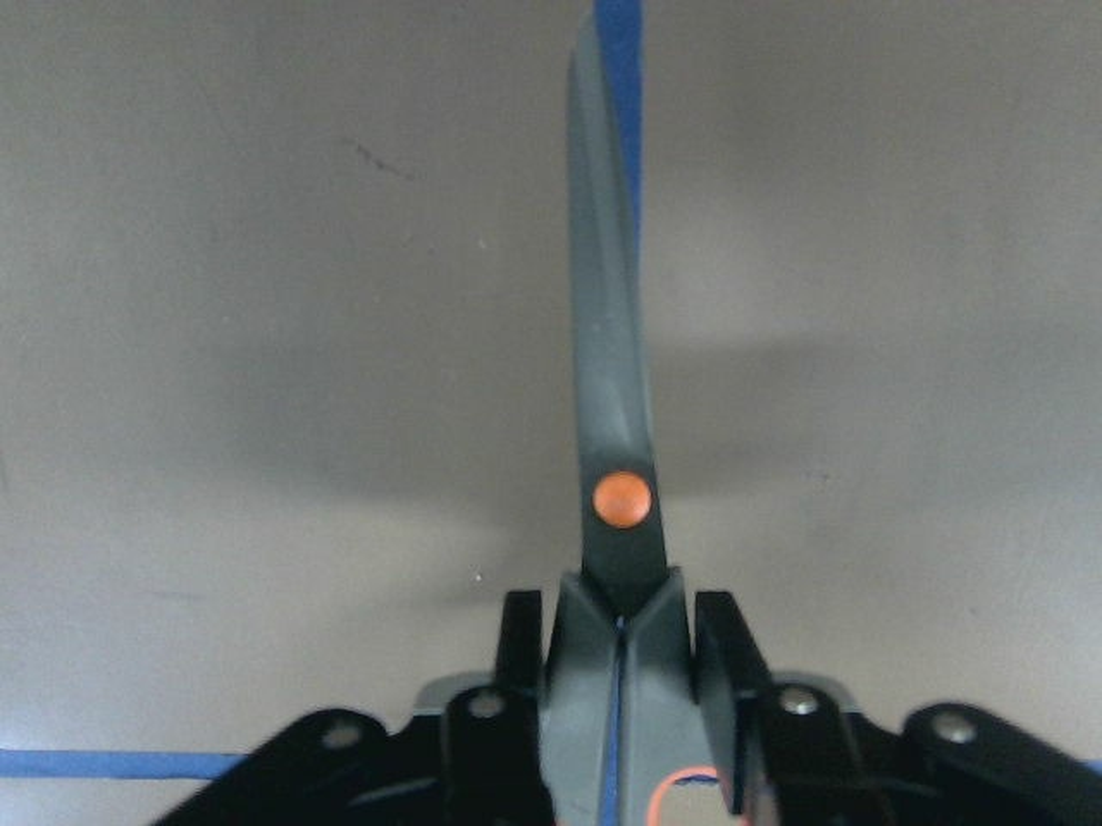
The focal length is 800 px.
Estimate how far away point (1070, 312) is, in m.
0.182
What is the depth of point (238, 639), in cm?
21.6
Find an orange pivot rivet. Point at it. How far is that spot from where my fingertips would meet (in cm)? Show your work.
Where the fingertips would meet: at (617, 700), depth ~ 16.0 cm
Orange pivot rivet: at (620, 496), depth ~ 14.1 cm
Ahead = object depth - fingertip depth = 14.1 - 16.0 = -1.9 cm
Right of the fingertips ~ -0.1 cm
Down from the fingertips ~ -4.3 cm
Total distance = sqrt(ahead**2 + right**2 + down**2) = sqrt((-1.9)**2 + (-0.1)**2 + (-4.3)**2) = 4.7 cm
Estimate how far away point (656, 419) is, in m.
0.190
